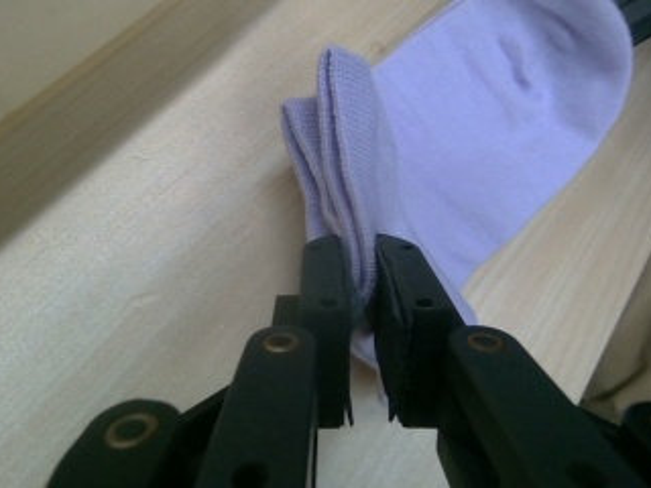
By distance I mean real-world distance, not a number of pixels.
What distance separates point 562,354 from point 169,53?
0.600 feet

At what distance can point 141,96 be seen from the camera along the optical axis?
0.451ft

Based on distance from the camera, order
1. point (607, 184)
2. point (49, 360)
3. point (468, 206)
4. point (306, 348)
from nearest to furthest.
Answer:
point (306, 348) → point (49, 360) → point (468, 206) → point (607, 184)

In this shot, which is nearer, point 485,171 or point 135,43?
point 135,43

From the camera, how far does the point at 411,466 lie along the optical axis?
0.15 meters

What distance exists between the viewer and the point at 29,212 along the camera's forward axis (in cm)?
12.1

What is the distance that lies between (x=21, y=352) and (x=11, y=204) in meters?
0.04

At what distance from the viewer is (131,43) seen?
0.457 ft

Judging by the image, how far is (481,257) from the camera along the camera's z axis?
16.8 cm

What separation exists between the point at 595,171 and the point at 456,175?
0.260ft

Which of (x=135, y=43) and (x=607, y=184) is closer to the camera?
(x=135, y=43)

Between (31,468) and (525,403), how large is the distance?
12.1 cm

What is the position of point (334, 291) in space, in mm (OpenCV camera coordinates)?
(2, 9, 82)

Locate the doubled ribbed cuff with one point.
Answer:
[350,151]

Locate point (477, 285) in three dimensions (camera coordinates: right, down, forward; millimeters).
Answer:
(57, 16, 168)

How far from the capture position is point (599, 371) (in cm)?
31.9

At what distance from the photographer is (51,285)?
12.0cm

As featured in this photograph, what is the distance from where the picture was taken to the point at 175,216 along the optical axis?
135mm
